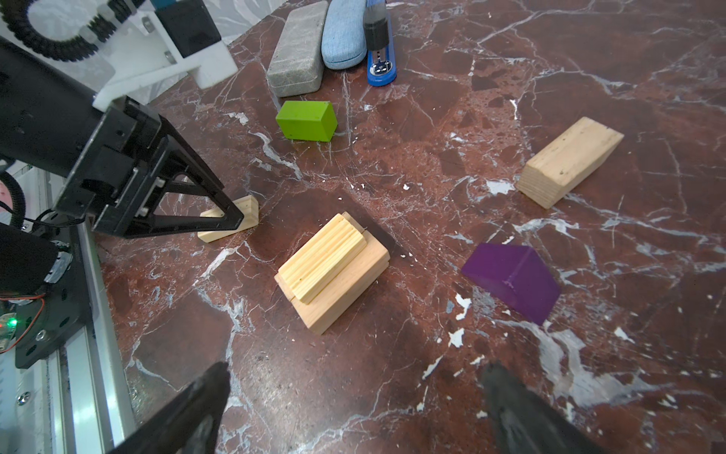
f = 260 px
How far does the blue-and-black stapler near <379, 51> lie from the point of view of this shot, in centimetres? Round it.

Approximately 30 cm

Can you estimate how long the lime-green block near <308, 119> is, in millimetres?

Approximately 69 mm

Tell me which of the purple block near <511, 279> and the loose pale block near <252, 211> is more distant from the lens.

The loose pale block

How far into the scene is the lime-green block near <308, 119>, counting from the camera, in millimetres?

Approximately 278 mm

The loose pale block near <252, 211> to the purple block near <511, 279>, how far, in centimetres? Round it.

Approximately 23 cm

